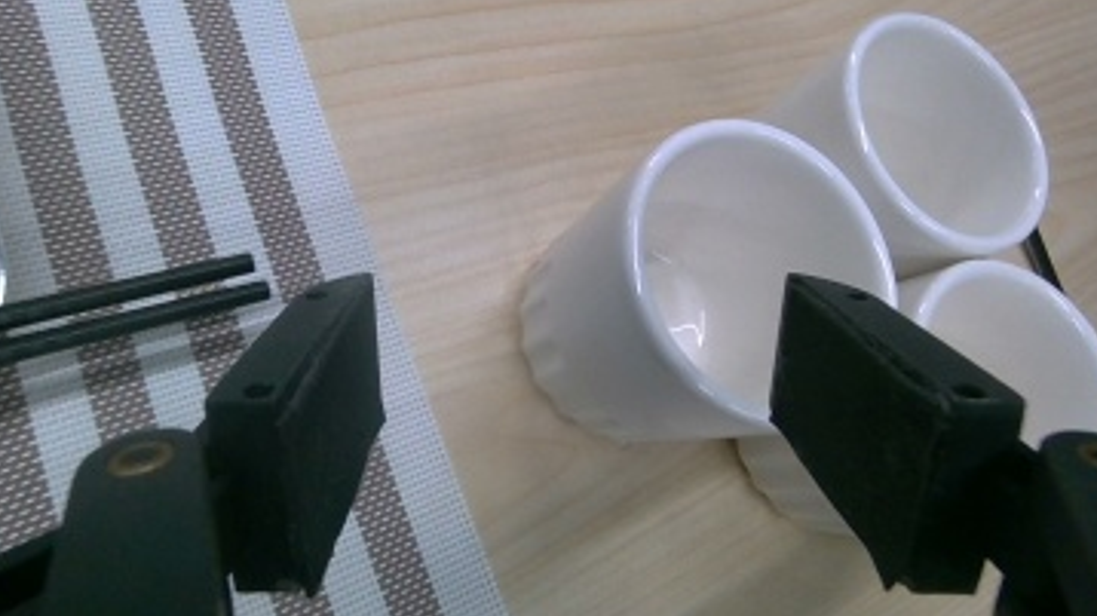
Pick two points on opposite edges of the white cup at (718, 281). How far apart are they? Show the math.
Real size ≈ 8.1 cm
Edges: (579, 420), (833, 167)
Apparent size = √((833 − 579)² + (420 − 167)²) = 359 px
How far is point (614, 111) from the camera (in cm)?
21.3
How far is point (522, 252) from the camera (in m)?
0.19
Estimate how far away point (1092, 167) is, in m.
0.29
